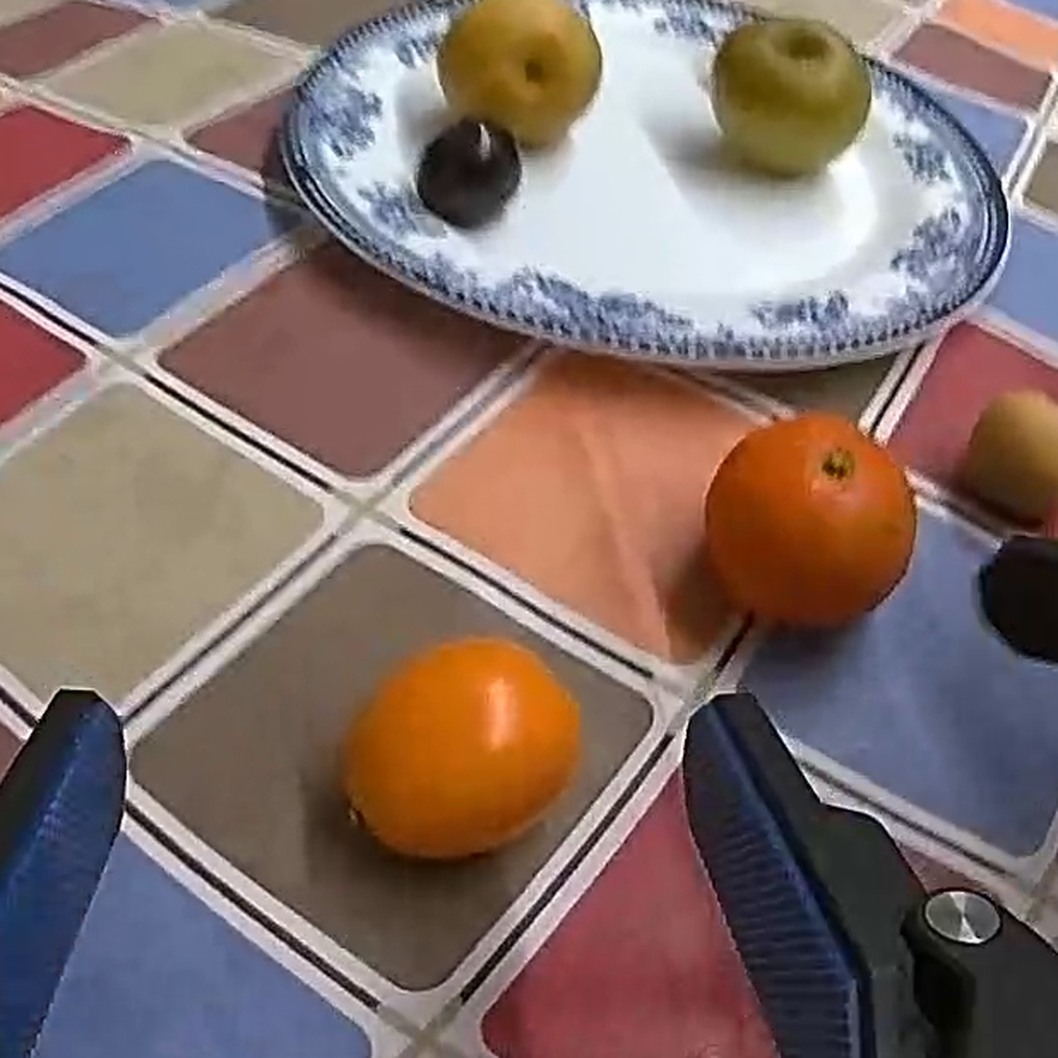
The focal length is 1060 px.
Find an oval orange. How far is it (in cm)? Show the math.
Pixel: (457, 745)
Opposite edges: (365, 835), (554, 671)
Size in pixels = sqrt((554 - 365)^2 + (835 - 671)^2) = 250 px
Real size ≈ 3.8 cm
Distance from the camera = focal length * real size / size in pixels = 1060 * 3.8 / 250 = 16.1 cm
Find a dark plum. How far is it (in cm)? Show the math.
Pixel: (471, 170)
Opposite edges: (439, 217), (495, 129)
Size in pixels = sqrt((495 - 439)^2 + (217 - 129)^2) = 104 px
Real size ≈ 2.8 cm
Distance from the camera = focal length * real size / size in pixels = 1060 * 2.8 / 104 = 28.5 cm
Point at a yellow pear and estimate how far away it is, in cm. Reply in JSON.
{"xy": [517, 67], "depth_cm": 28.1}
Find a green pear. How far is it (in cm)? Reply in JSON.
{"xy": [786, 96], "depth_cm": 27.3}
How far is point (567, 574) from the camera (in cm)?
20.0
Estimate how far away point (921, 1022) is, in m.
0.07
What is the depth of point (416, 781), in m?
0.15
